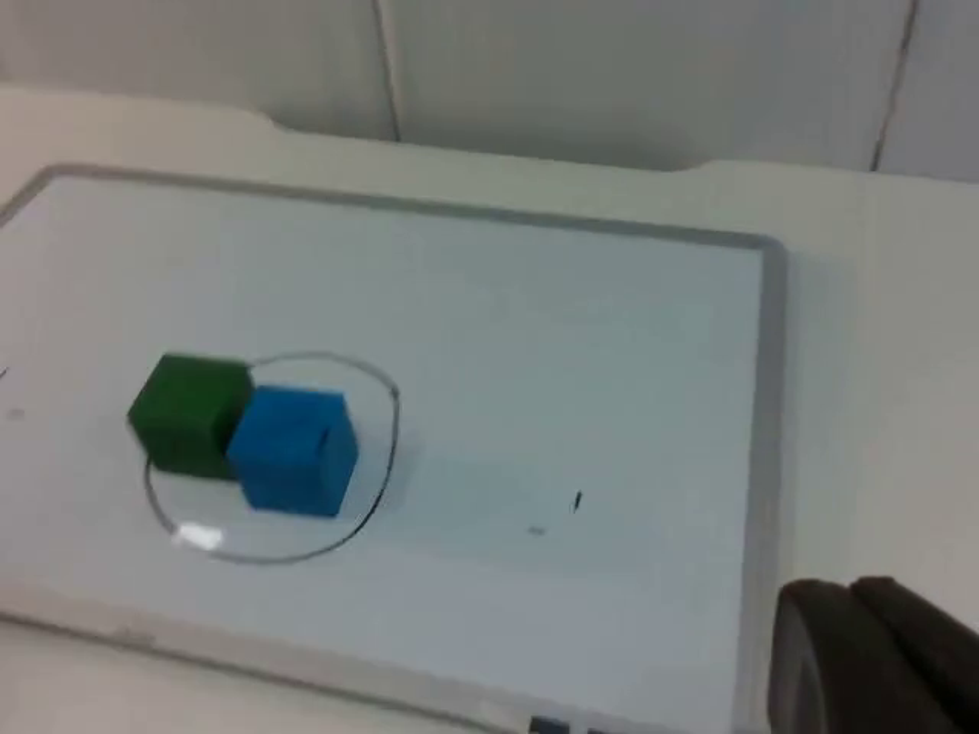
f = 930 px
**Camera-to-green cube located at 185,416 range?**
Roughly 48.9 centimeters

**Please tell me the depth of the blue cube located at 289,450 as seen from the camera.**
Roughly 46.9 centimeters

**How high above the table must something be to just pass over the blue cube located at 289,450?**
Roughly 5.3 centimeters

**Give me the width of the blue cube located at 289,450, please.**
Roughly 7.2 centimeters

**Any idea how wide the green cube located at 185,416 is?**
Roughly 5.4 centimeters

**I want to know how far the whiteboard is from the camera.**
Roughly 50.0 centimeters

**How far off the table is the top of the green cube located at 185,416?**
Roughly 5.2 centimeters

